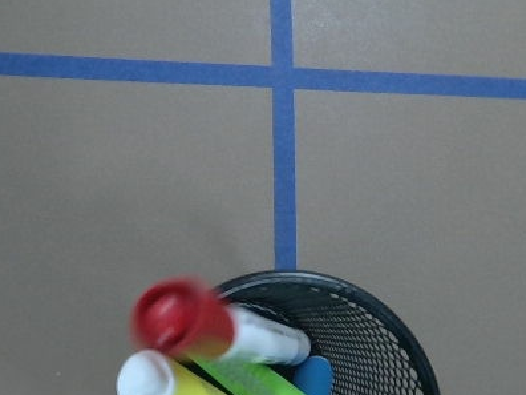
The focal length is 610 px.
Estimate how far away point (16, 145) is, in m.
0.26
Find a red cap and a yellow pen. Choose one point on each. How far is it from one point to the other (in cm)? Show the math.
Red cap: at (182, 317), depth ≈ 14.5 cm
Yellow pen: at (158, 390), depth ≈ 14.4 cm
Difference in the image plane ≈ 1.8 cm
Depth difference = 14.5 - 14.4 = 0.1 cm
Total distance = √(difference in the image plane² + depth difference²) = √(1.8² + 0.1²) = 1.8 cm
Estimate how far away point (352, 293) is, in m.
0.18
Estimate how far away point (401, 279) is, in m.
0.28
